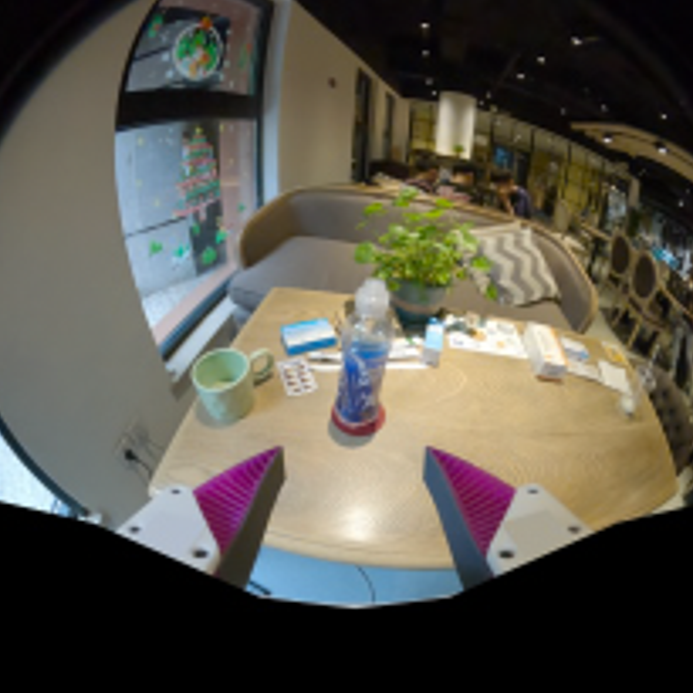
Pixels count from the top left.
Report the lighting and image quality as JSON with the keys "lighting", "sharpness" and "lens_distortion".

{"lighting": "bright on the table, with a dark ceiling dotted with small lights", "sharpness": "somewhat soft, low resolution", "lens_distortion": "strong fisheye"}

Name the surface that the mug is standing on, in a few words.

A light wooden table.

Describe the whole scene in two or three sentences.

A two-jawed gripper with magenta ribbed inner faces reaches toward a light wooden table holding a pale green mug, a clear bottle with a blue label, a potted plant and various small boxes and papers. Behind the table is a curved grey sofa with a zigzag-patterned cushion. A window with festive decorations is on the left, and more seating and a few people are visible in the background.

distance from camera to the surface at (322, 163)? A rough figure will do.

about 231 cm

I need to know which of the surface at (163, 258) and the grey upholstered bench at (316, 234) is farther from the camera.

the grey upholstered bench at (316, 234)

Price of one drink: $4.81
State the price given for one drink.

The price given for one drink is $4.81.

